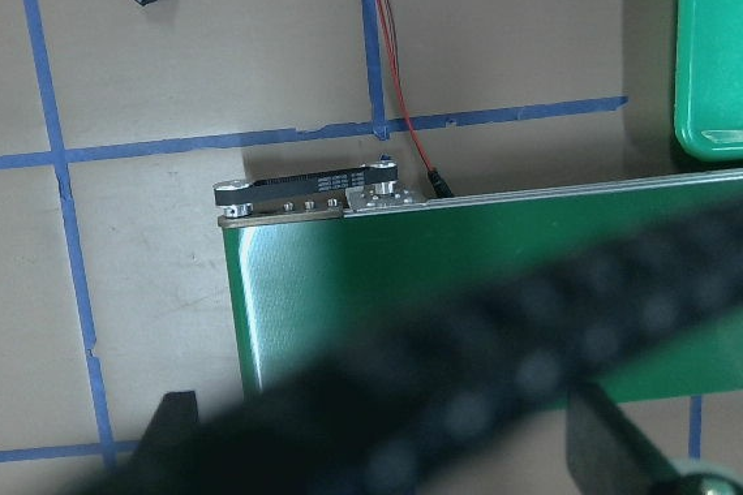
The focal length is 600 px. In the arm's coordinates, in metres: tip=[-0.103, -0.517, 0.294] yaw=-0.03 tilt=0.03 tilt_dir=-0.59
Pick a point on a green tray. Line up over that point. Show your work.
Green tray: pixel (709, 55)
Spot straight below the gripper: (341, 228)
Error right in the image ≈ 0.273 m
Error up in the image ≈ 0.107 m
Image right, in the arm's axes = (cos(yaw), sin(yaw)) = (cos(-0.03), sin(-0.03)) = (1.000, -0.030)
Image up, in the arm's axes = (-sin(yaw), cos(yaw)) = (0.030, 1.000)
Move = error right · image right + error up · image up = 0.273 · (1.000, -0.030) + 0.107 · (0.030, 1.000) = (0.276, 0.099) m
New position = tip + move = (-0.103, -0.517) + (0.276, 0.099) = (0.173, -0.418) m
Length of the move = √(0.276² + 0.099²) = 0.293 m
Lined up before moving (within 0.02 m)? 0.293 ≥ 0.02, so no
